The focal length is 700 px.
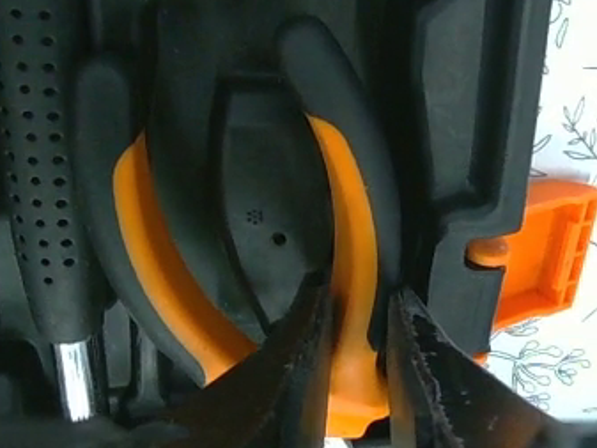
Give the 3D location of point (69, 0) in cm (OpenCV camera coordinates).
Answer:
(-4.0, -3.9, 12.4)

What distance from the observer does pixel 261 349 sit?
0.352 ft

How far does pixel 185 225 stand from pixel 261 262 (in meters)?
0.019

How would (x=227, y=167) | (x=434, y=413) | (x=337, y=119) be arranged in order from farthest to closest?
(x=227, y=167), (x=337, y=119), (x=434, y=413)

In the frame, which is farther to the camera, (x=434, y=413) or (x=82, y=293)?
(x=82, y=293)

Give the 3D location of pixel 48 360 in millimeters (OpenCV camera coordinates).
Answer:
(-60, 33, 173)

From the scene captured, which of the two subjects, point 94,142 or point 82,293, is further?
point 82,293

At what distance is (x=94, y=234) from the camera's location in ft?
0.441

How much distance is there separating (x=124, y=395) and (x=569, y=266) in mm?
120

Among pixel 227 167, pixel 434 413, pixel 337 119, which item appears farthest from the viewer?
pixel 227 167

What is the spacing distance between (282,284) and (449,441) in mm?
93

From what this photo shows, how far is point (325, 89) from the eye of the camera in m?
0.124

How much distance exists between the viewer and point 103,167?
12.9 cm

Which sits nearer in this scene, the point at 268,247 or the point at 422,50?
the point at 422,50

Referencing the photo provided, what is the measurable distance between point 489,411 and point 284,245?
0.266ft

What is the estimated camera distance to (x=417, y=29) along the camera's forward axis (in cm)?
13.0

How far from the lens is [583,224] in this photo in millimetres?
173

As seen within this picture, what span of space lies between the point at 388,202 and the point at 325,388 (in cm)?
3.7

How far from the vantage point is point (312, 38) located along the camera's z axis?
12.3 centimetres

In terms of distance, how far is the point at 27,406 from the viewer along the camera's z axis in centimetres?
16.6

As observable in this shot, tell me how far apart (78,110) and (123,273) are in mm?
32

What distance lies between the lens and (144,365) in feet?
0.582

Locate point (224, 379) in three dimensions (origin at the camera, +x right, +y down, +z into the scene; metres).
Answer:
(-0.010, 0.021, 0.096)
